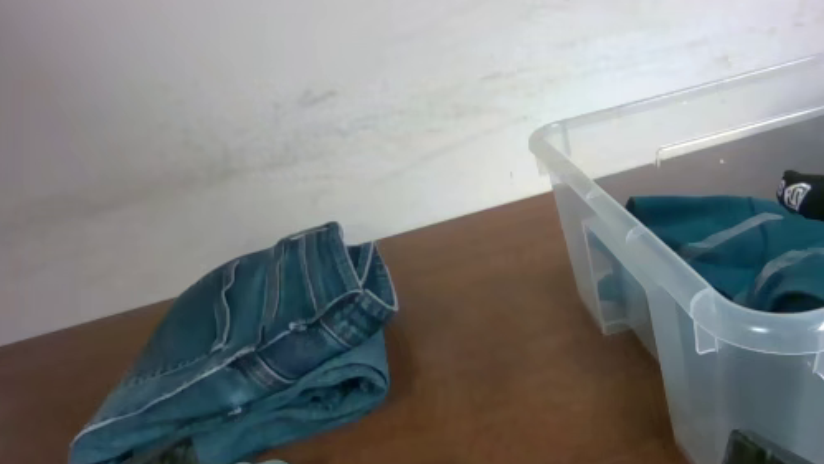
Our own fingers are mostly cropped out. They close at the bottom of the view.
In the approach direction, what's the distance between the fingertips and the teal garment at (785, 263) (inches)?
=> Roughly 7.1 inches ahead of the tips.
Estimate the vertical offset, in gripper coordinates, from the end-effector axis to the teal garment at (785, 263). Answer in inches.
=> You'd move 1.8 inches down.
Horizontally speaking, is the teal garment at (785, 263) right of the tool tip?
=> yes
